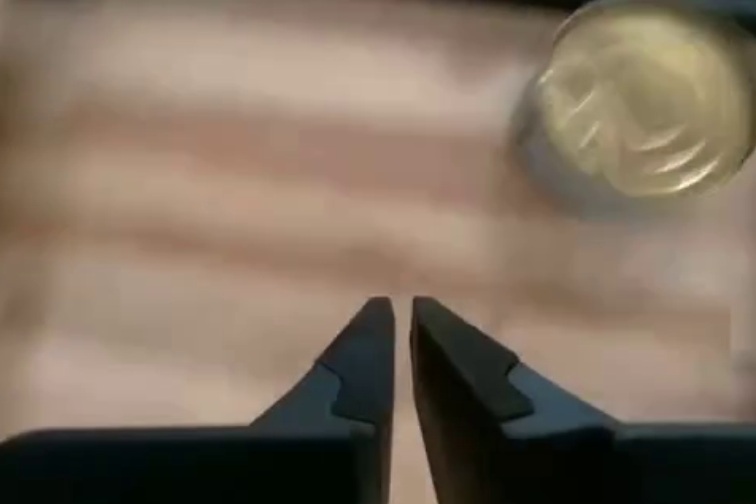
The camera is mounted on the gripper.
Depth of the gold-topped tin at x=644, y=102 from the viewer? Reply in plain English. It's roughly 20.2 cm from the lens.
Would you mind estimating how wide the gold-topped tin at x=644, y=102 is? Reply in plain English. roughly 8.8 cm
